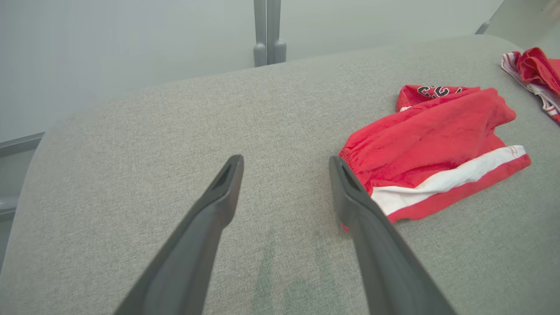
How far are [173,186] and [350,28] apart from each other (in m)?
0.730

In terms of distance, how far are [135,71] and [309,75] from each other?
520 mm

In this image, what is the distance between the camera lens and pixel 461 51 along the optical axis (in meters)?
0.467

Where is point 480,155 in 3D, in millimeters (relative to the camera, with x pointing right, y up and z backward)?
(265, -8, -273)

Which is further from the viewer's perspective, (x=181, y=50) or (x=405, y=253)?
(x=181, y=50)

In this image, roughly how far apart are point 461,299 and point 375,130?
0.203 metres

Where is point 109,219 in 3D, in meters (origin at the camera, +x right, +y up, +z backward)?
(-0.194, -0.081, -0.237)

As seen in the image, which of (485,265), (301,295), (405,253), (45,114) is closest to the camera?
(405,253)

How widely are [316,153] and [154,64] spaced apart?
22.60 inches

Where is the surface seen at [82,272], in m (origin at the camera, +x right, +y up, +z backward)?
(-0.205, -0.129, -0.210)

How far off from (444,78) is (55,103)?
985 millimetres

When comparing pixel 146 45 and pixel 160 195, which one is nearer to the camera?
pixel 160 195

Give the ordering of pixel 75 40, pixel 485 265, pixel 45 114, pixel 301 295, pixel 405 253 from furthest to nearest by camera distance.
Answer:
pixel 45 114 > pixel 75 40 > pixel 485 265 > pixel 301 295 > pixel 405 253

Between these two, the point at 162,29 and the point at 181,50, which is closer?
the point at 162,29

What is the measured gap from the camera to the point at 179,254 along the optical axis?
6.0cm

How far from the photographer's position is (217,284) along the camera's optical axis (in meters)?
0.206

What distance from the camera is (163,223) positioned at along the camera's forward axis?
23.5 centimetres

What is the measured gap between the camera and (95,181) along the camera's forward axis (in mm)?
263

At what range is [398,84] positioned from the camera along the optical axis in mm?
376

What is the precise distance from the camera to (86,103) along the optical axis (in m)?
0.625

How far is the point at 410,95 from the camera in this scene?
1.091 feet

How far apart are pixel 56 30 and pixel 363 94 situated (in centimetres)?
69.0

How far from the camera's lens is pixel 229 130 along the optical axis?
0.305 meters
